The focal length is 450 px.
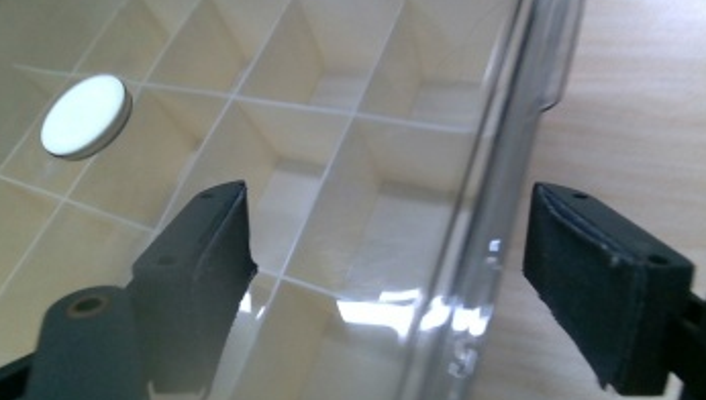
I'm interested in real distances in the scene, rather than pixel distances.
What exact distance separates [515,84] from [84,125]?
0.465 feet

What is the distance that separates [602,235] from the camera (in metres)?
0.074

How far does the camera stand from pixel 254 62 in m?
0.188

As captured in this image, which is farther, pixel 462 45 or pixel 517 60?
pixel 462 45

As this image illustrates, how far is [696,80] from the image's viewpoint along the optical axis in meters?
0.182

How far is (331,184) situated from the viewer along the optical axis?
15.8 centimetres

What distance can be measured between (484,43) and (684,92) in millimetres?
84

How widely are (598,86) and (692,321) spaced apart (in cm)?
15.4

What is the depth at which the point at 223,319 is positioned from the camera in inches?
3.25

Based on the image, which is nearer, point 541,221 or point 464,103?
point 541,221

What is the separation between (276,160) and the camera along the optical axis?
218 mm

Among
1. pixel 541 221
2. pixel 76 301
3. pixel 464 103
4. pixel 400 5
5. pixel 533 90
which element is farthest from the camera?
pixel 464 103

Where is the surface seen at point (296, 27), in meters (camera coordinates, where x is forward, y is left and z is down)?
(0.209, 0.027, -0.082)

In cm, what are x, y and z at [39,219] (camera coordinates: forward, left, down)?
(21.2, 15.1, 0.9)

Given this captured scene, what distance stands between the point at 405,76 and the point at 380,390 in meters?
0.130

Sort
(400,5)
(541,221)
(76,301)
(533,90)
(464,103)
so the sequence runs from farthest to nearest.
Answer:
(464,103), (400,5), (533,90), (541,221), (76,301)

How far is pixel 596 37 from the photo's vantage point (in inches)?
8.07

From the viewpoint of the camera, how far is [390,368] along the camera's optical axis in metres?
0.167

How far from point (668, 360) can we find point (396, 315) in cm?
11.1

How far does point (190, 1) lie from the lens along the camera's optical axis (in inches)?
9.35

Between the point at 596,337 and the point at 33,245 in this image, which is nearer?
the point at 596,337

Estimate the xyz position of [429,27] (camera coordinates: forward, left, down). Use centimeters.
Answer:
(19.1, -3.3, -7.5)

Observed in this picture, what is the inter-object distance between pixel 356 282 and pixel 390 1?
4.73 inches
